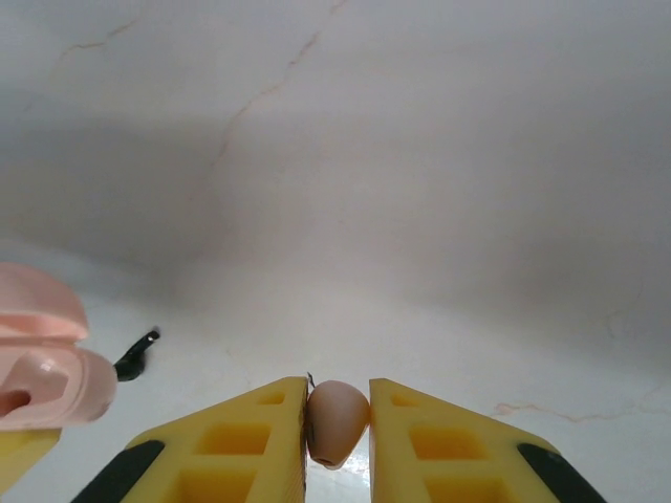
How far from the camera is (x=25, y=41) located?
0.289m

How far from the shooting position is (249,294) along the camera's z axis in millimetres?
189

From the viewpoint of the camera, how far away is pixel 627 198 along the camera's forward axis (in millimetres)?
126

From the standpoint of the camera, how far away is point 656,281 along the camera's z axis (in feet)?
0.399

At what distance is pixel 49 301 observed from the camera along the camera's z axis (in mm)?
102

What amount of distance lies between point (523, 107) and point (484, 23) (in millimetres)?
35

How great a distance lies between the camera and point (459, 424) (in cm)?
6.9

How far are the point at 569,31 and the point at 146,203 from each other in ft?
0.678

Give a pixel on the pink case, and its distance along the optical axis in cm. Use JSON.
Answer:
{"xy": [42, 367], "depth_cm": 10.5}

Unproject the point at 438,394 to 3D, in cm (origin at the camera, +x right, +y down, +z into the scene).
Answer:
(3.9, 5.3, 14.9)

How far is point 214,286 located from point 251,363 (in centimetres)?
4.1

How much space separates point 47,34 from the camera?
277mm

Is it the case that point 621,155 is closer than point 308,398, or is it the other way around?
point 308,398

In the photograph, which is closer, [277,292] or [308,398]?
[308,398]

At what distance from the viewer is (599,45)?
13.1 cm

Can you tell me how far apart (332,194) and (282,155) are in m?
0.032

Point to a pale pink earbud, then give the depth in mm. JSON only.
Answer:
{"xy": [337, 422], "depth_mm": 81}

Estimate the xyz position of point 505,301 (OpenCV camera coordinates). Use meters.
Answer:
(0.059, 0.018, 0.140)

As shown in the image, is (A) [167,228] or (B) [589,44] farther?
(A) [167,228]
